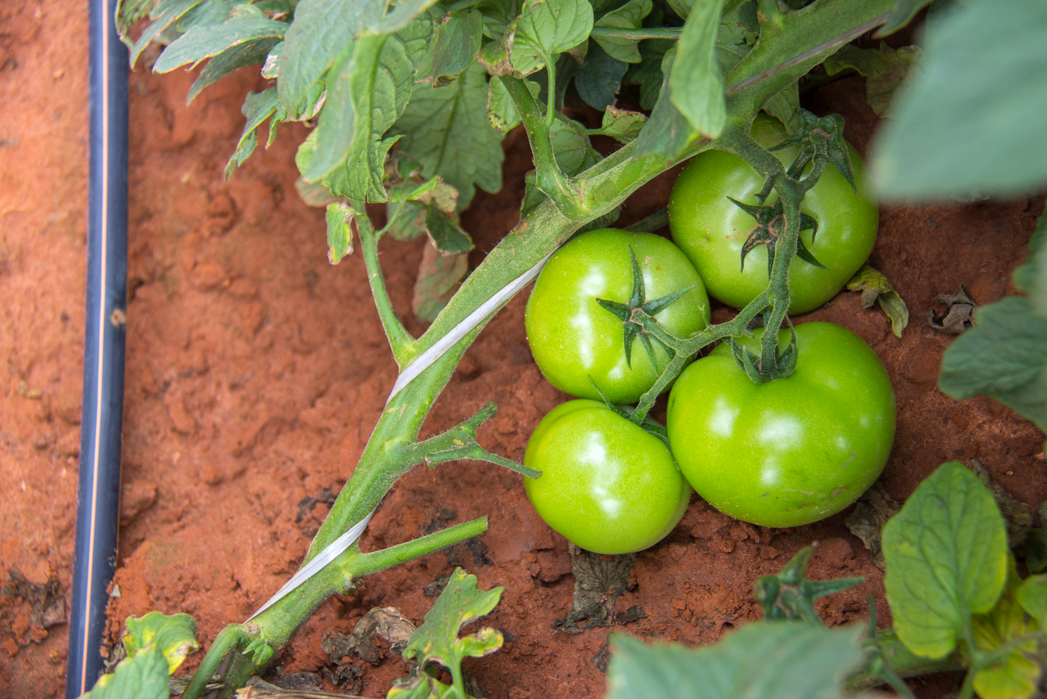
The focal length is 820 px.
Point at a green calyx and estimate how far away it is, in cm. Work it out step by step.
Pixel: (638, 314)
Opposite edges: (631, 247), (631, 368)
Apparent size = 368 - 247 = 121 px
Real size ≈ 4.2 cm
Distance = focal length * real size / apparent size = 820 * 4.2 / 121 = 28.5 cm
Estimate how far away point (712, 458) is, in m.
0.273
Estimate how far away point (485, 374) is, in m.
0.367
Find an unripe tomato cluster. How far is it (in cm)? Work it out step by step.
Pixel: (712, 394)
Opposite edges: (565, 536), (860, 164)
Apparent size = sqrt((860 - 565)^2 + (536 - 164)^2) = 475 px
Real size ≈ 16.8 cm
Distance = focal length * real size / apparent size = 820 * 16.8 / 475 = 29.0 cm
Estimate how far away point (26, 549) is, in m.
0.359
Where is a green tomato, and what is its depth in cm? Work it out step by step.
Pixel: (784, 430)
Opposite edges: (673, 455), (893, 400)
Apparent size = sqrt((893 - 673)^2 + (455 - 400)^2) = 227 px
Real size ≈ 7.4 cm
Distance = focal length * real size / apparent size = 820 * 7.4 / 227 = 26.7 cm
